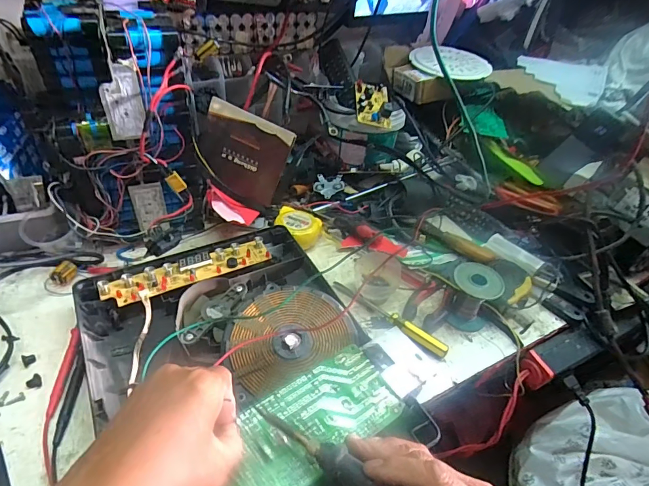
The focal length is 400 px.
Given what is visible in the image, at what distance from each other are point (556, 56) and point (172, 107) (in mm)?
730

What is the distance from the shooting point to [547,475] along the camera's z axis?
545 mm

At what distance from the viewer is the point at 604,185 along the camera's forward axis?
2.059 feet

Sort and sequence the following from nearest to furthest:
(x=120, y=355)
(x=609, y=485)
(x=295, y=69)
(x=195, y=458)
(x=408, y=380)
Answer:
(x=195, y=458) → (x=408, y=380) → (x=120, y=355) → (x=609, y=485) → (x=295, y=69)

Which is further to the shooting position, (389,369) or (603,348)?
(603,348)

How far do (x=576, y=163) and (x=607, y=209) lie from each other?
3.58 inches

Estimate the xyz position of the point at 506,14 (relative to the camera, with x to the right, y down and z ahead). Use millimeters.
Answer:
(338, -425, 740)

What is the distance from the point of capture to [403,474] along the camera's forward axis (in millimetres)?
269

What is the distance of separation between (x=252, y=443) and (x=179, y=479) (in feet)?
0.333

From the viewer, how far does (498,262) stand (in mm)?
556

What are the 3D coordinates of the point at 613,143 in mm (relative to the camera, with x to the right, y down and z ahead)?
(447, -155, 616)

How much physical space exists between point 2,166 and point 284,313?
1.192ft

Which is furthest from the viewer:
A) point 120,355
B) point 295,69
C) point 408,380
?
point 295,69

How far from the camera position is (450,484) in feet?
0.857

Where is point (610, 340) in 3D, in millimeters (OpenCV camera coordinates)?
(367, 125, 511)

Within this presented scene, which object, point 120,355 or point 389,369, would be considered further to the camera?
point 120,355

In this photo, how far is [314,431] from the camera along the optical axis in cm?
34.5

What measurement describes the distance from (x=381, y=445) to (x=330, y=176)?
44.8 centimetres

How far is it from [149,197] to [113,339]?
0.186 metres

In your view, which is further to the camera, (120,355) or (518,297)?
(518,297)

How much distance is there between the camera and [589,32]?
2.415 ft

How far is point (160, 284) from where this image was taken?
474 millimetres

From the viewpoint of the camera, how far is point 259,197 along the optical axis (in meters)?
0.631
